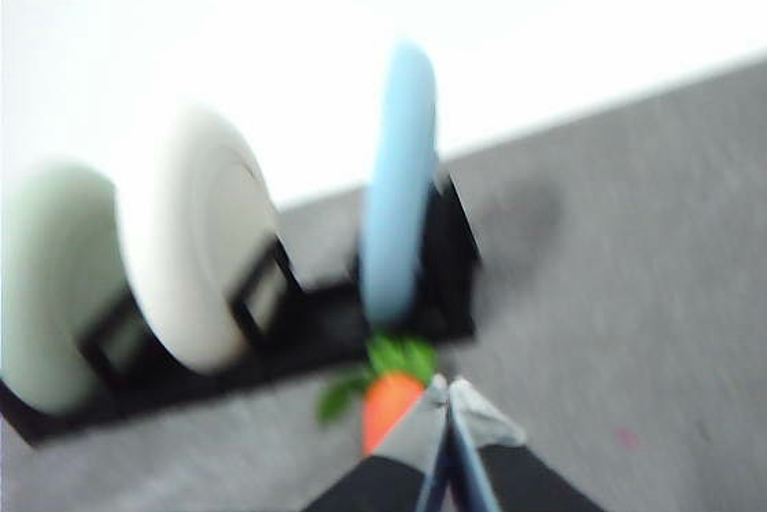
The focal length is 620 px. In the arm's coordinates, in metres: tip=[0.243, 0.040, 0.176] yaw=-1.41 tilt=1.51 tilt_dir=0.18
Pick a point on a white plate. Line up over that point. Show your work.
White plate: pixel (196, 214)
Going straight down, the gripper lands: below the image
Gap right in the image ≈ -0.172 m
Gap up in the image ≈ 0.274 m
Image right, in the arm's axes = (cos(yaw), sin(yaw)) = (cos(-1.41), sin(-1.41)) = (0.160, -0.987)
Image up, in the arm's axes = (-sin(yaw), cos(yaw)) = (0.987, 0.160)
Move = gap right * image right + gap up * image up = -0.172 * (0.160, -0.987) + 0.274 * (0.987, 0.160) = (0.243, 0.214) m
New position = tip + move = (0.243, 0.040) + (0.243, 0.214) = (0.486, 0.254) m
Length of the move = sqrt(0.243^2 + 0.214^2) = 0.324 m
Lined up before the move (within 0.02 m)? 0.324 >= 0.02, so no
